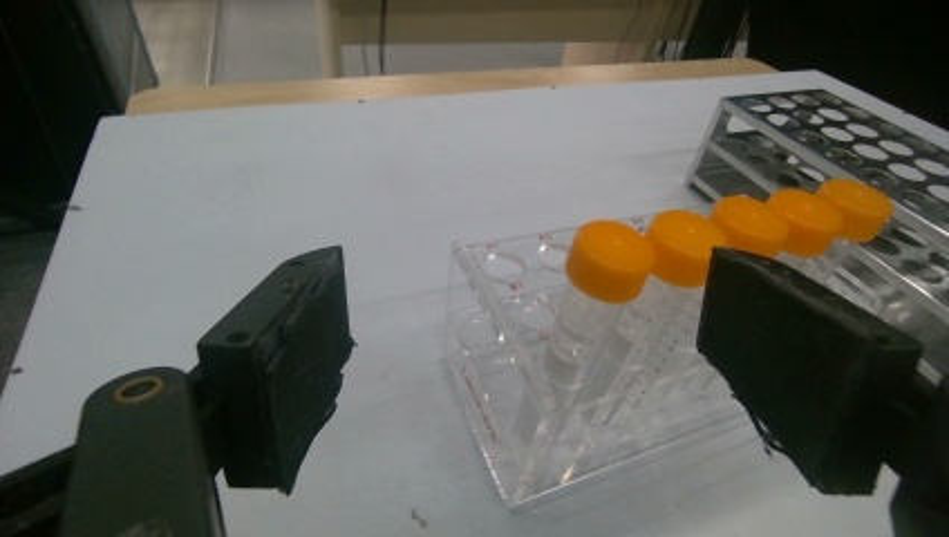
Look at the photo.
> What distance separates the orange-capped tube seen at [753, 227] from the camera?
Looks like 13.4 centimeters.
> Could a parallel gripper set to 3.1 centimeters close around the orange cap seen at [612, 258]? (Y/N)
Y.
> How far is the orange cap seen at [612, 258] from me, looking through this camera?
11.9 centimeters or so.
